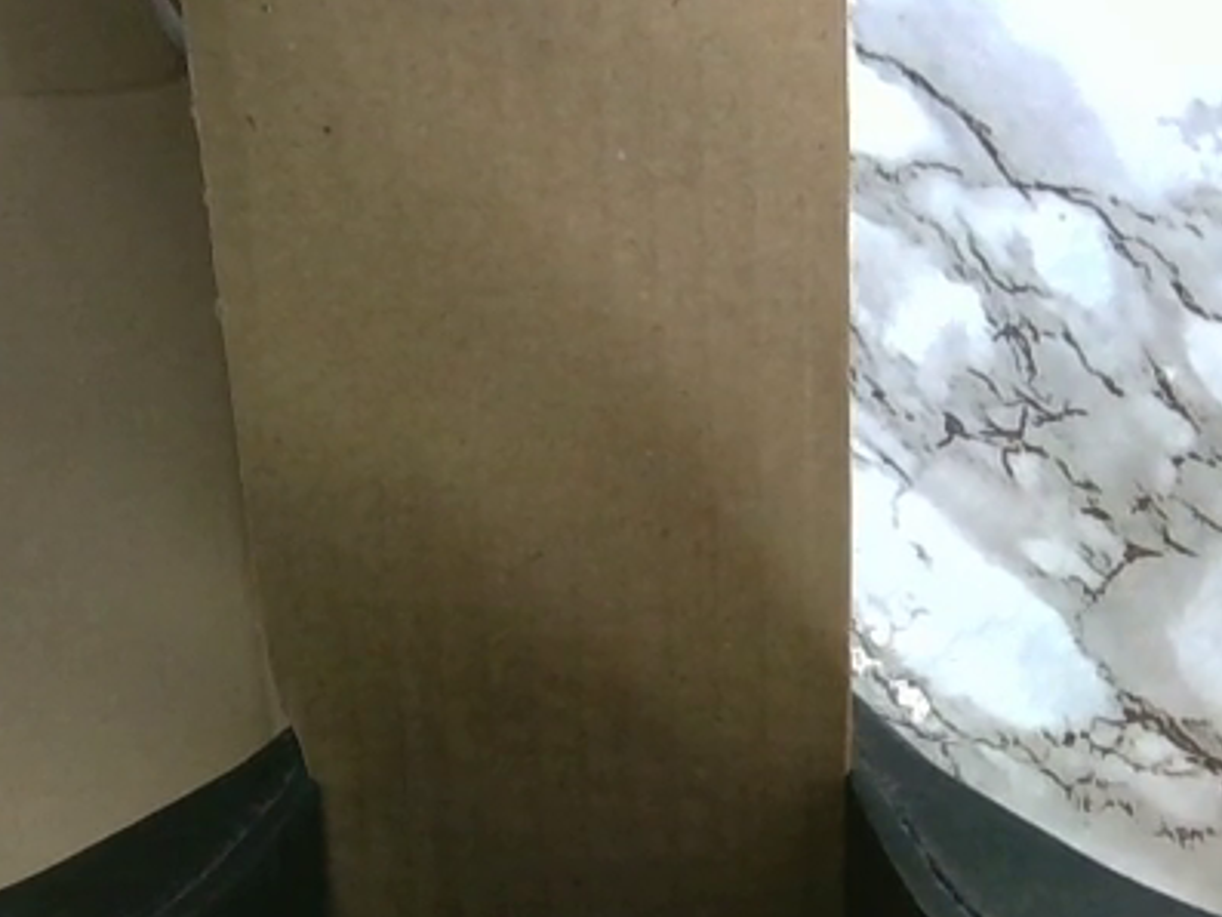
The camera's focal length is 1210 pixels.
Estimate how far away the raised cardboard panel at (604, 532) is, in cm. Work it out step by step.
Actual size: about 5.0 cm
Edges: (250, 532), (848, 532)
Size in the image = 848 - 250 = 598 px
Depth = focal length * actual size / size in the image = 1210 * 5.0 / 598 = 10.1 cm
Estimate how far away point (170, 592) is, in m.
0.18
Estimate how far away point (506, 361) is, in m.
0.10
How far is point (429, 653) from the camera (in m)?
0.10
